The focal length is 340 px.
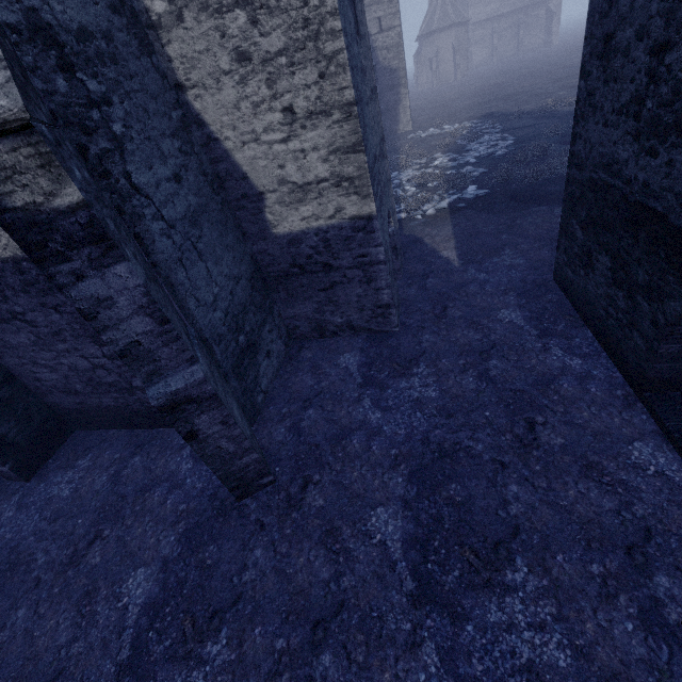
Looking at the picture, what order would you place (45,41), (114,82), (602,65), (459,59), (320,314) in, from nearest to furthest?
(45,41) → (114,82) → (602,65) → (320,314) → (459,59)

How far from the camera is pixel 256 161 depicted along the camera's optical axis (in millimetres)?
5586

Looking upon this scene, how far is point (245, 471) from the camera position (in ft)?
15.6

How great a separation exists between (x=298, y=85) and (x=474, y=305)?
5148mm

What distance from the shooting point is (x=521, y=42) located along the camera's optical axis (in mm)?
62062

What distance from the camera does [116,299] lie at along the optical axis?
10.6 ft

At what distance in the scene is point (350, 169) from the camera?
5.43 metres

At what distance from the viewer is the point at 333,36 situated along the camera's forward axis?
14.6 feet

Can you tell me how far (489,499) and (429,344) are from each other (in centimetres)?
313

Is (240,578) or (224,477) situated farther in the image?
(224,477)

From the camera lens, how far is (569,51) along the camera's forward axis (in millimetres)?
46531

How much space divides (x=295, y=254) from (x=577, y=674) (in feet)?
21.2

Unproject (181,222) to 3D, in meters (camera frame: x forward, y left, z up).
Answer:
(4.87, 2.28, 1.70)

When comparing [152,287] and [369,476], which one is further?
[369,476]

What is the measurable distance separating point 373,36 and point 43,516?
32.3 metres

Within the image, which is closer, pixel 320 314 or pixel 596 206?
pixel 596 206

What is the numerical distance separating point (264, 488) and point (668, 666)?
451 centimetres

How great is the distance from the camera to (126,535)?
200 inches

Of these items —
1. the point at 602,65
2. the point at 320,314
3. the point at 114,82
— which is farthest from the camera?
the point at 320,314

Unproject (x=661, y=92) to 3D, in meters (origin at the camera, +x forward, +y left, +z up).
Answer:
(3.55, -3.34, 2.59)

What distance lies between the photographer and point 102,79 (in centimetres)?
386

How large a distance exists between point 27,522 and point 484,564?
23.5 feet

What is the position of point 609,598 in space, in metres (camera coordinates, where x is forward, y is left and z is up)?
(3.24, -2.55, -2.45)
